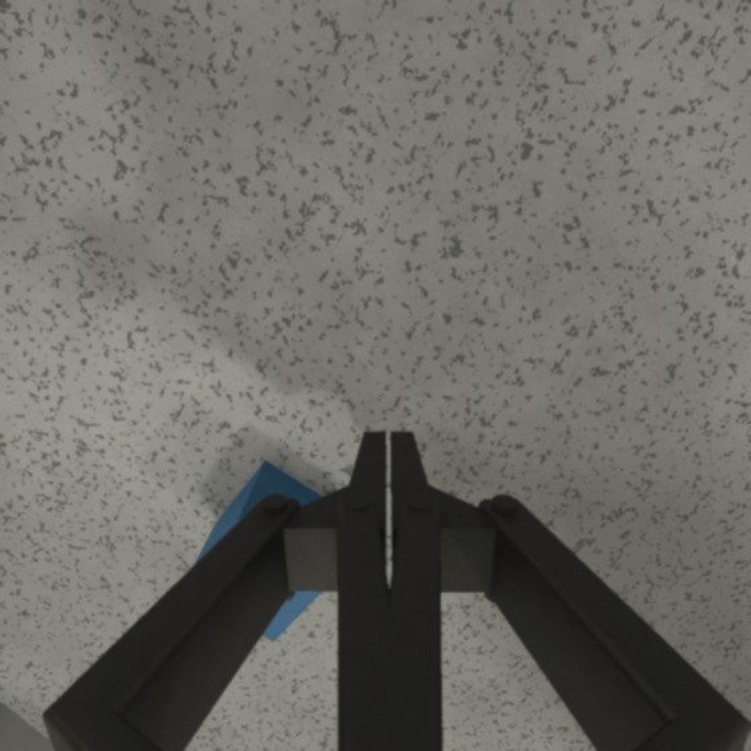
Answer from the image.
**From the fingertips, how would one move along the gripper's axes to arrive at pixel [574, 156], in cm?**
4.1 centimetres to the right, 7.0 centimetres up, 1.2 centimetres forward

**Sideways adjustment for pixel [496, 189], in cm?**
2.4 centimetres to the right

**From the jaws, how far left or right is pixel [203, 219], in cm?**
4.5 centimetres to the left

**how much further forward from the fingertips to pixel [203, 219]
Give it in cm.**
1.2 centimetres

